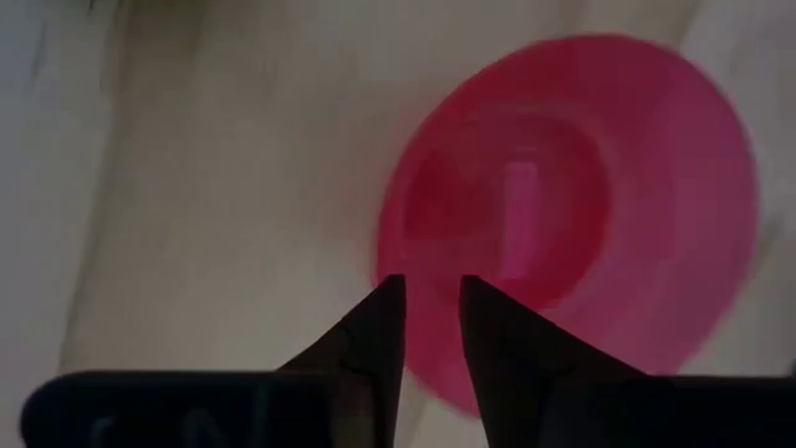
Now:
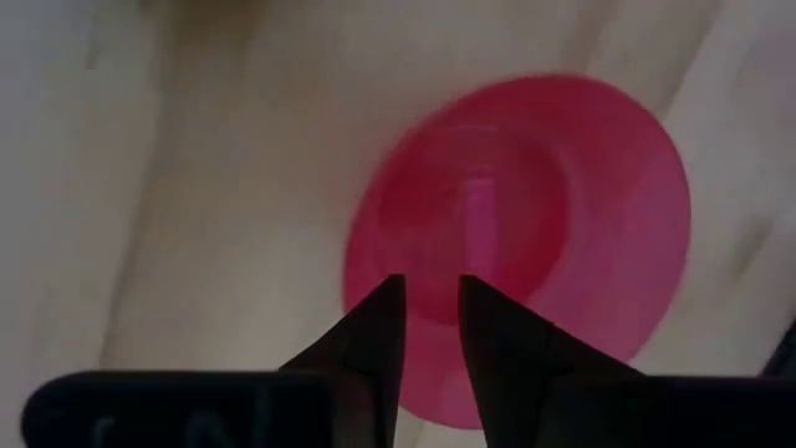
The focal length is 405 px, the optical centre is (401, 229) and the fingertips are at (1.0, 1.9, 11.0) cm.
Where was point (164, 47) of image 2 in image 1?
[118, 51]
